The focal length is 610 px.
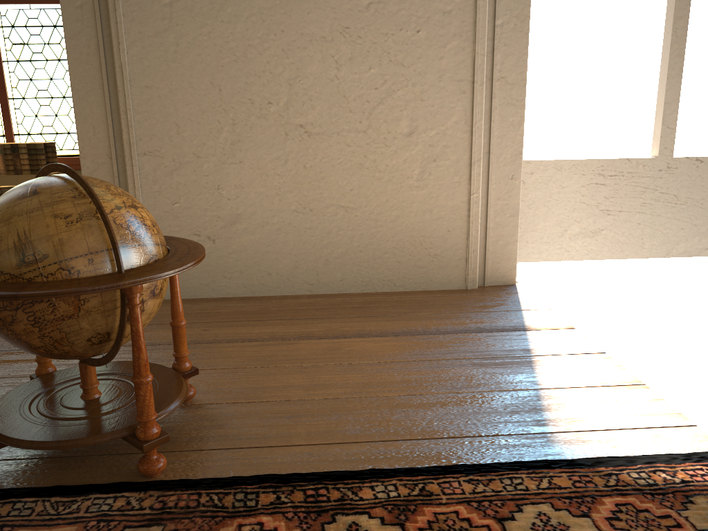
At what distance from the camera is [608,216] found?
6881 mm

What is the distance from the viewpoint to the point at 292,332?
480 cm

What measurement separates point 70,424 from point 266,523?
1106 millimetres

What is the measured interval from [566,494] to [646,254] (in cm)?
513

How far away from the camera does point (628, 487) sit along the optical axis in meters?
2.71

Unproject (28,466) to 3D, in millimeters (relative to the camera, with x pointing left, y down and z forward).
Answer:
(1595, 924, 3005)

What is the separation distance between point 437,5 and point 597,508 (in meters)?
4.27

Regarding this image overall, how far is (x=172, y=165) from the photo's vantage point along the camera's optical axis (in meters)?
5.45

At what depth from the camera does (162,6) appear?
512cm

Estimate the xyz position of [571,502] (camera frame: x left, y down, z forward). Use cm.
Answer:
(-93, 96, 262)

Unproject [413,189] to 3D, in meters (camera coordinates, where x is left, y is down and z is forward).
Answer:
(-0.55, -0.81, 5.65)

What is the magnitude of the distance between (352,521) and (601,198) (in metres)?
5.45

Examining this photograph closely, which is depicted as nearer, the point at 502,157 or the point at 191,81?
the point at 191,81

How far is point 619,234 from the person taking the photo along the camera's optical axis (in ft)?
22.8

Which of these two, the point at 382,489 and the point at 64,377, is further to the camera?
the point at 64,377

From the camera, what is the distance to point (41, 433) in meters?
2.84

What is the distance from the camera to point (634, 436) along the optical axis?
3188 mm

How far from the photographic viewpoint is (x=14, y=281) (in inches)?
102

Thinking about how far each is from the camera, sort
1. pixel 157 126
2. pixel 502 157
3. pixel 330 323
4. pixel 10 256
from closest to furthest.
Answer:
1. pixel 10 256
2. pixel 330 323
3. pixel 157 126
4. pixel 502 157

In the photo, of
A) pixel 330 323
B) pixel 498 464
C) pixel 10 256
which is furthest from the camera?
pixel 330 323

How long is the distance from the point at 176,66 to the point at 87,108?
0.88 meters

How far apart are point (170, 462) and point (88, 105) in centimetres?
365
